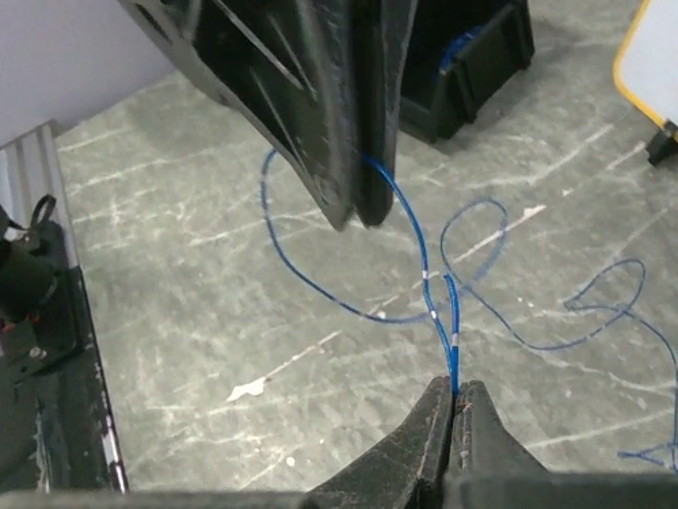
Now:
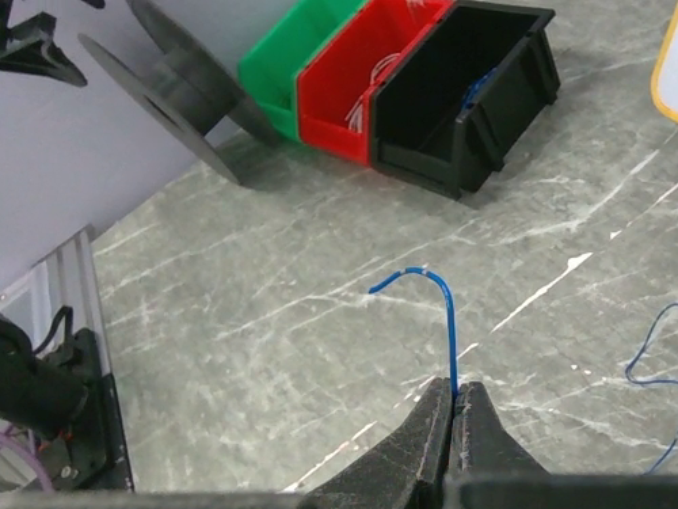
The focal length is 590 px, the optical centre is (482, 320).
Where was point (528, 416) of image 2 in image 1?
[476, 336]
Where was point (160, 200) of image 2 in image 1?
[132, 105]
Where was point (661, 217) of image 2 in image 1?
[607, 183]
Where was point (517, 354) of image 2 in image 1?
[472, 284]
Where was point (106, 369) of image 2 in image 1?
[73, 262]
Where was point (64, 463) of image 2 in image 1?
[32, 344]
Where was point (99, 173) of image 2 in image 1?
[70, 68]
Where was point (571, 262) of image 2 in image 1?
[527, 212]
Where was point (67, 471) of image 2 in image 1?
[35, 351]
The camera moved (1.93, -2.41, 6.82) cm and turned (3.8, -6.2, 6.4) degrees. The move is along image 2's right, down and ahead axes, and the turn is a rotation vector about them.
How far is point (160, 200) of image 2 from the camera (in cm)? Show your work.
Same point in image 1: (132, 105)
Lens distortion: small
Without the rotation = (132, 105) rotated by (-3.8, 6.2, -6.4) degrees = (201, 193)
Parallax in x = 201 - 160 = 41 px
Pixels from centre = 201 - 482 = -281 px
Depth = (focal length × move right - pixels from centre × move ahead) / parallax = (590 × 1.93 - (-281) × 6.82) / 41 = (1138.7 - (-1916.42)) / 41 = 3055.12 / 41 = 74.5 cm
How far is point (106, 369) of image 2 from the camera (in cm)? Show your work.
Same point in image 1: (73, 262)
Lens distortion: small
Without the rotation = (73, 262) rotated by (-3.8, 6.2, -6.4) degrees = (160, 343)
Parallax in x = 160 - 106 = 54 px
Pixels from centre = 160 - 482 = -322 px
Depth = (focal length × move right - pixels from centre × move ahead) / parallax = (590 × 1.93 - (-322) × 6.82) / 54 = (1138.7 - (-2196.04)) / 54 = 3334.74 / 54 = 61.8 cm
